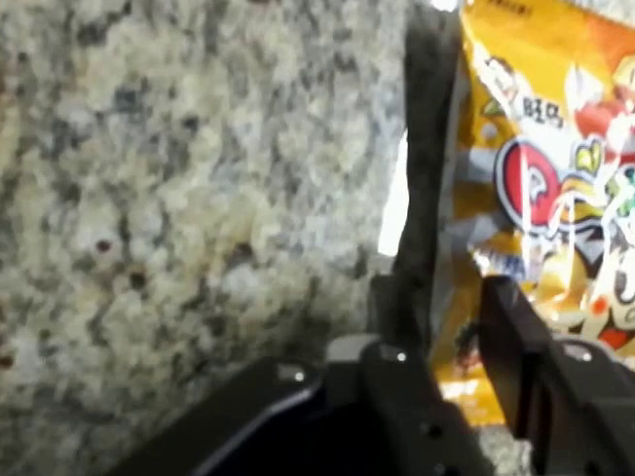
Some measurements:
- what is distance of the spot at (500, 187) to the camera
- 16.7 centimeters
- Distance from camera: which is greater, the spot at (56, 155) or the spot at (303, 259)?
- The spot at (303, 259)
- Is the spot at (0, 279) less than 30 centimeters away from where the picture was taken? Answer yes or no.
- Yes
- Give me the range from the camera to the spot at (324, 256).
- 17.3 centimeters
